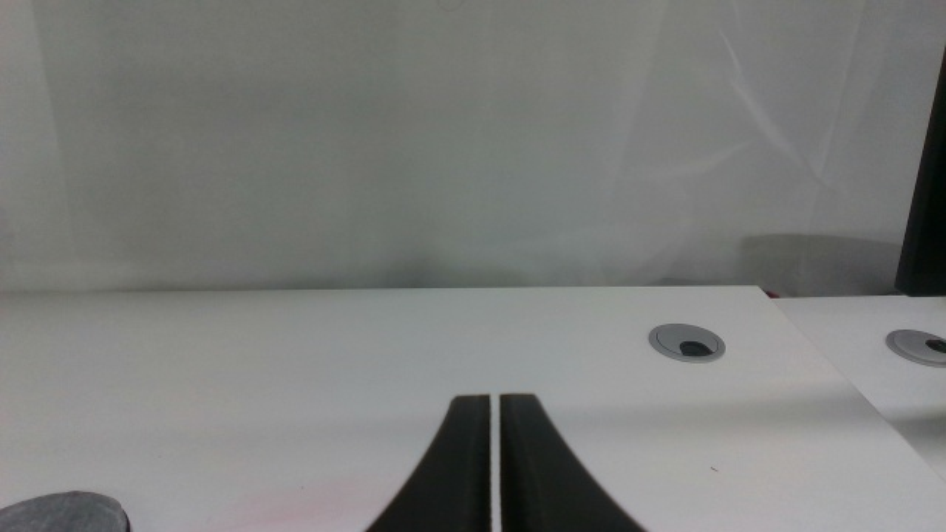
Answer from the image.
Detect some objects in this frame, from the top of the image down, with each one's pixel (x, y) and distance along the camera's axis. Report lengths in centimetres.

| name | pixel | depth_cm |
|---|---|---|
| black monitor | [923, 257] | 44.2 |
| gray cable grommet | [685, 343] | 54.5 |
| gray cable grommet | [921, 348] | 58.3 |

